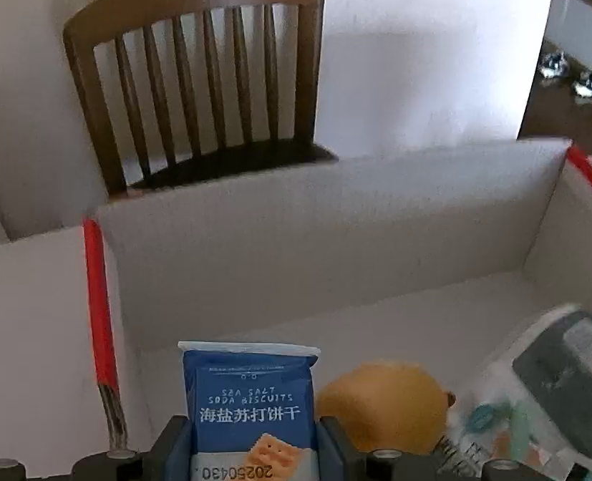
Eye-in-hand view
Depth reading at pixel [431, 18]? I need it in centimeters. A rough figure will do.
104 cm.

What's the depth of pixel [293, 30] in this frame? I need it in centimeters. A rough figure will do.
93 cm.

Check whether pixel [399, 134] lies at a greater depth than pixel [119, 2]. Reply YES or NO.
YES.

In terms of distance from the camera, by what margin does pixel [114, 227] exceed pixel [216, 406]? I need it in centimeters. A rough figure will do.
10 cm.

Let me know the depth of pixel [362, 389]. I need it in centimeters. A rough figure will do.
20 cm.

Please give distance of pixel [293, 30] from pixel [399, 134]. I need it in centimeters. A rough figure will do.
41 cm.

what's the real distance pixel [119, 2] to pixel [114, 227]
I need it in centimeters. A rough figure will do.
66 cm.

